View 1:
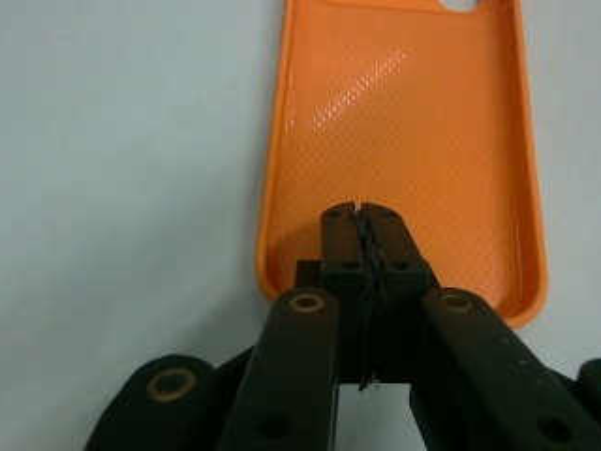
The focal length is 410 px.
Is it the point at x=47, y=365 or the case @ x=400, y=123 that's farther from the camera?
The case @ x=400, y=123.
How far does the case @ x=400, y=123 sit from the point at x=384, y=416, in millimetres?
About 84 mm.
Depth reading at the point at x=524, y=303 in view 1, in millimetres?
About 104 mm.
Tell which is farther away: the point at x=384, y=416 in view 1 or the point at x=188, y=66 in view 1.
The point at x=188, y=66 in view 1.
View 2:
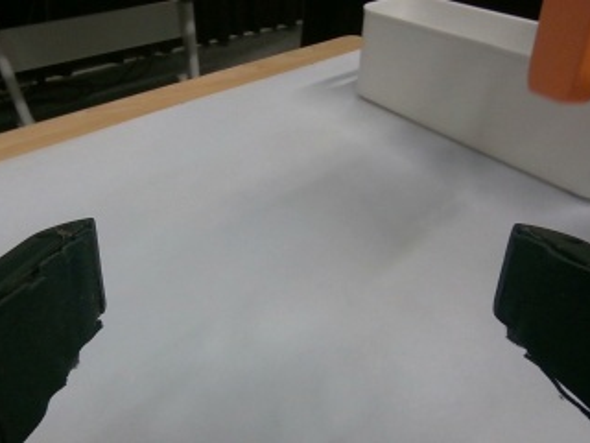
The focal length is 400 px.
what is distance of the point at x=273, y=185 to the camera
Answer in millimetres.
About 336 mm.
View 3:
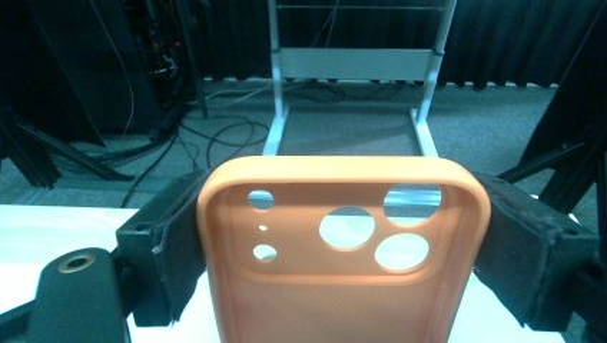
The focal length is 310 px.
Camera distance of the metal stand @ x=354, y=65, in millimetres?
About 1498 mm.
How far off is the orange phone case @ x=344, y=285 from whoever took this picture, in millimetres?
About 92 mm.
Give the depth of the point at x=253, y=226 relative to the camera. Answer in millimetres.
About 84 mm.
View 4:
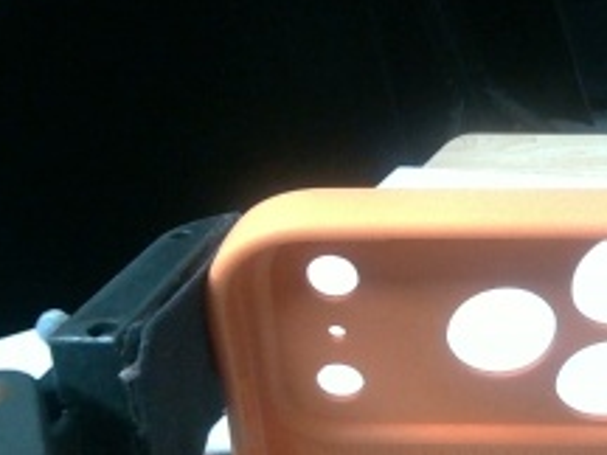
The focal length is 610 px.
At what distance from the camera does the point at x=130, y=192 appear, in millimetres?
About 1170 mm.
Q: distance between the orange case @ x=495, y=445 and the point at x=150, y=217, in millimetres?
About 1151 mm.
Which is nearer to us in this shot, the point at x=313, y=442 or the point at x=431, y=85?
The point at x=313, y=442.
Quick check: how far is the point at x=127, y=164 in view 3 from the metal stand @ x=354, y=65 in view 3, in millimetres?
About 1174 mm.
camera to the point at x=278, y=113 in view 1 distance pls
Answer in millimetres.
About 123 mm.
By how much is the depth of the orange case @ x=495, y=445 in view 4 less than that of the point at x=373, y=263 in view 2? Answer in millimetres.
188 mm.
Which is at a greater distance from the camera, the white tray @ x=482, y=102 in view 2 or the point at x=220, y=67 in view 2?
The point at x=220, y=67 in view 2.
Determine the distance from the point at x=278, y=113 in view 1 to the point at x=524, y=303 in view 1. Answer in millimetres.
About 87 mm.
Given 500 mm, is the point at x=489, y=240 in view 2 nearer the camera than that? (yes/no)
Yes.
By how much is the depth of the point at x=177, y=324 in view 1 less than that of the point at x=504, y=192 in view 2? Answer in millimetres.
239 mm.
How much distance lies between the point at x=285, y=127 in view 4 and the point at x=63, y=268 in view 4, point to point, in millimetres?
About 505 mm.
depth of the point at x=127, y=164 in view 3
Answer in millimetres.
About 1455 mm.
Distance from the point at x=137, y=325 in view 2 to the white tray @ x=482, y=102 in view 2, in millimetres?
About 335 mm.
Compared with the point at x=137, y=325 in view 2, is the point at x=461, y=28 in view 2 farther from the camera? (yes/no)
Yes.
